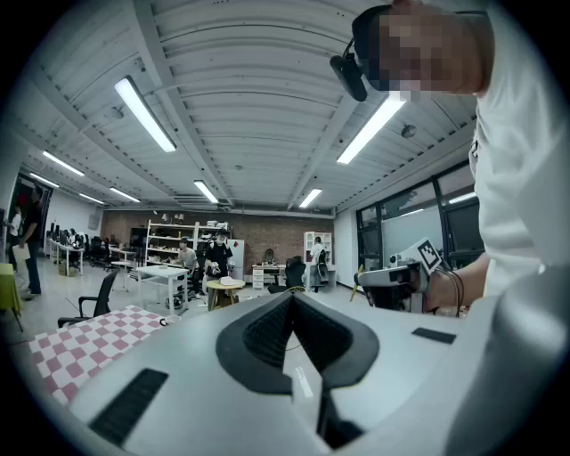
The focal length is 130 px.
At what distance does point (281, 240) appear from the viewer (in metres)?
4.752

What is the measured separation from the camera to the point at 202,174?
2749 mm

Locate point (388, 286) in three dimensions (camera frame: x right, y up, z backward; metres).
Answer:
(0.199, -0.113, -0.203)

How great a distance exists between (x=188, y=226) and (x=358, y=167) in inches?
188.98

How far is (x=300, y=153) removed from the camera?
2.151m

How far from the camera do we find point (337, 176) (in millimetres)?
2790

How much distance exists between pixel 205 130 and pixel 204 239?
3.164 m

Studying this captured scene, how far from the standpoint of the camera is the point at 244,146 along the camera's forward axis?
1.976m

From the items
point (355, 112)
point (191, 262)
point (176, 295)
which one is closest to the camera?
point (355, 112)

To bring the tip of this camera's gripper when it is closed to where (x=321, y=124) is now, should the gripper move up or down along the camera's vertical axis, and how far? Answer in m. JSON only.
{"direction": "up", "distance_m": 1.410}

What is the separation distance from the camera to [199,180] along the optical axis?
2405 millimetres

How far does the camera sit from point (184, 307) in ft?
6.662

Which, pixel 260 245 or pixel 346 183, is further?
pixel 260 245

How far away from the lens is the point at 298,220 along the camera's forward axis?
16.164 feet

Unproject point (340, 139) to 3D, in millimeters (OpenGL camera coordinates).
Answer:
(854, 1290, -1710)

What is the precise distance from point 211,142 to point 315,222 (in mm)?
4142

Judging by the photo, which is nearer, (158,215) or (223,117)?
(223,117)

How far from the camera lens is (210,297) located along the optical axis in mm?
1916

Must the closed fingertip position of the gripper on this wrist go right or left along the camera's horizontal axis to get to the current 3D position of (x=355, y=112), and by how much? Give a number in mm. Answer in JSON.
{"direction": "right", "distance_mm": 872}

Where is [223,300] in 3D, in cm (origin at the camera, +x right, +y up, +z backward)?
(-87.2, -110.3, -175.6)

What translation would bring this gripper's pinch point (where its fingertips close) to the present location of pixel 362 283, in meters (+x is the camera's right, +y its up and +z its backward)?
(0.139, -0.054, -0.110)

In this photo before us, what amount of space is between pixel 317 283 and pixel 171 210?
5776 mm

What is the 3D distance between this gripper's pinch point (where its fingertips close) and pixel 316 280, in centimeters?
416.9

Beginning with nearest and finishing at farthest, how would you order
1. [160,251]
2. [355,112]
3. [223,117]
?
[355,112] < [223,117] < [160,251]

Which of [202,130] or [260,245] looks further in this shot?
[260,245]

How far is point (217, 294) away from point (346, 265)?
3.792m

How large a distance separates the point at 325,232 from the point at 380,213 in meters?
2.032
